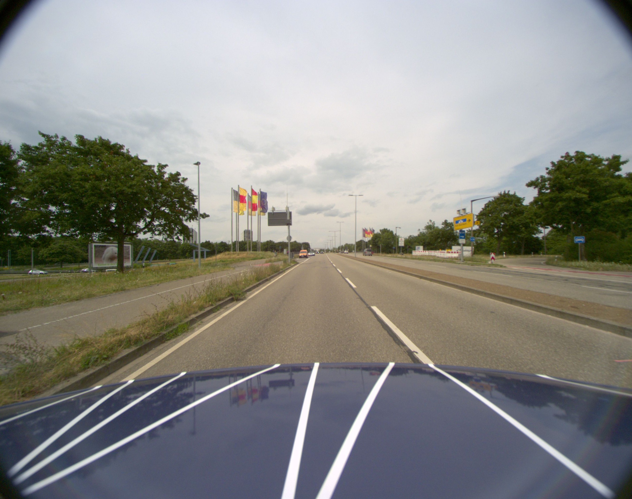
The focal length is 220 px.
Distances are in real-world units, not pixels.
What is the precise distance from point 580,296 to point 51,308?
50.8 feet

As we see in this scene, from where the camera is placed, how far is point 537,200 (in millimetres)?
23273

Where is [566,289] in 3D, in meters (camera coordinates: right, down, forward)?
(9.31, 1.41, 8.29)

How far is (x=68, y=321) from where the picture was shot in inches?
200

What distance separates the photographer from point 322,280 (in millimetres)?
11879

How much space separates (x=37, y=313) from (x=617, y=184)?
123ft

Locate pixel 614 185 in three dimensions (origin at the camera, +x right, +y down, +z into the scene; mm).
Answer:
(26723, -5951, 19960)

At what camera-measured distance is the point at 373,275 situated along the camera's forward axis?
13232 mm

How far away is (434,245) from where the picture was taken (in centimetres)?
6931

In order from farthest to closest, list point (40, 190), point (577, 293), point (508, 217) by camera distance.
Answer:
point (508, 217)
point (40, 190)
point (577, 293)

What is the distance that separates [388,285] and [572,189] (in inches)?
1210

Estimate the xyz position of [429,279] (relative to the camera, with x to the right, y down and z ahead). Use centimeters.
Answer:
(517, 125, 1025)

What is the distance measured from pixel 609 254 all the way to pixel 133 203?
46.1 metres

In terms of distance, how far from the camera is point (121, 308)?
6.19 meters

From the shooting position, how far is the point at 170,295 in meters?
7.92

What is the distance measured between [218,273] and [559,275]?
70.4ft

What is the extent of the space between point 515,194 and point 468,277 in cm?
5049

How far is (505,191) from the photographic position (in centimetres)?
4848

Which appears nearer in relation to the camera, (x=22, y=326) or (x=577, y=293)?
(x=22, y=326)

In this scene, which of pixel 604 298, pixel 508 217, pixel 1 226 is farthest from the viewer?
pixel 508 217

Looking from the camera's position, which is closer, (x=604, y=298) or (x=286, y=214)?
(x=604, y=298)

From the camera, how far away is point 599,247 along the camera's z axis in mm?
24574

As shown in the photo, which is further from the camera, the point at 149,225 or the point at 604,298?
the point at 149,225
